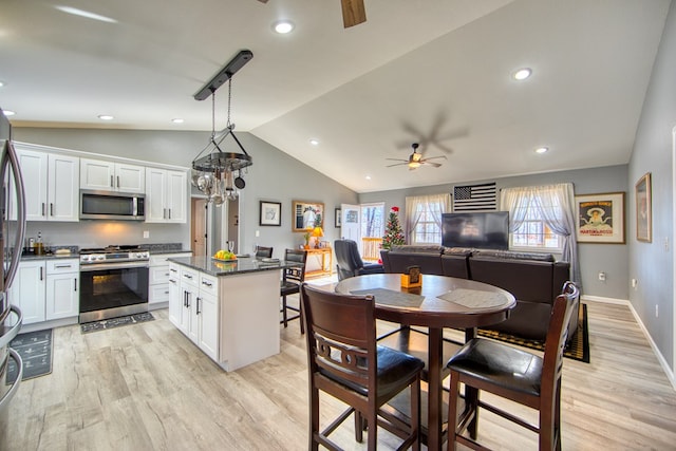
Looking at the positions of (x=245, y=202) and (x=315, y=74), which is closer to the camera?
(x=315, y=74)

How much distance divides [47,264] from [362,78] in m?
4.58

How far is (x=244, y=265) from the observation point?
292 centimetres

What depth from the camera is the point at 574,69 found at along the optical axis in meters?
3.28

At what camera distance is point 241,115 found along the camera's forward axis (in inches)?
190

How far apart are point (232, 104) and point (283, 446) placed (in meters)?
4.02

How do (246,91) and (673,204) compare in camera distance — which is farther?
(246,91)

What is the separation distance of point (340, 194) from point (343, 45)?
5544 millimetres

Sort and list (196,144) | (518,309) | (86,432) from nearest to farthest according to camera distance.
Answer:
(86,432)
(518,309)
(196,144)

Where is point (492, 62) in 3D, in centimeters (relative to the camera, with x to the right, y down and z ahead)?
(175, -184, 333)

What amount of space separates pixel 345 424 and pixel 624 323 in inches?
165

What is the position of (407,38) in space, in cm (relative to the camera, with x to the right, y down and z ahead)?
(68, -184, 289)

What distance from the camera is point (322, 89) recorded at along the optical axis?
4.01 meters

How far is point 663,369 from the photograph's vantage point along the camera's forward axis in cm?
258

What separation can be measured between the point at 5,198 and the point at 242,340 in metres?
1.90

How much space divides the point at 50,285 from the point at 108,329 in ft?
2.85

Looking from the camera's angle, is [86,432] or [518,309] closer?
[86,432]

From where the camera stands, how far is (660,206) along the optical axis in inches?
110

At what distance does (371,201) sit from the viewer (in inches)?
338

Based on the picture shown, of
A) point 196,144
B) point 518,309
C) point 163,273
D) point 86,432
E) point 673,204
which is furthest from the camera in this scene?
point 196,144

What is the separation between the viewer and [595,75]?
131 inches

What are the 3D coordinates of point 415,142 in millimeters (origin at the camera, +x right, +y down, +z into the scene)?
(1423, -1529, 5379)

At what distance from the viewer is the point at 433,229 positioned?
24.0 ft
